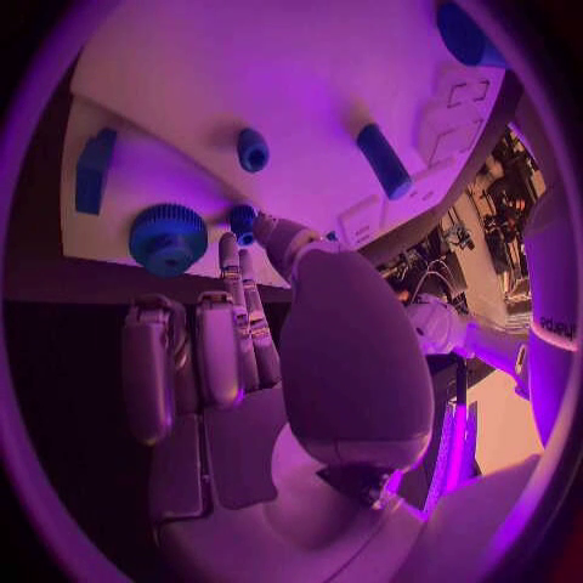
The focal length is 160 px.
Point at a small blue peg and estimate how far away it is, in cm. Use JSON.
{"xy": [253, 151], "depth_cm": 5.9}
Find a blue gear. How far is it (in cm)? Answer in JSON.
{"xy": [169, 236], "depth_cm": 8.9}
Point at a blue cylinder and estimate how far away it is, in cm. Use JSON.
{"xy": [383, 159], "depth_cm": 6.9}
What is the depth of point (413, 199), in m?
0.182
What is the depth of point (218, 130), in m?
0.054
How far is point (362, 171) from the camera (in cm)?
11.1
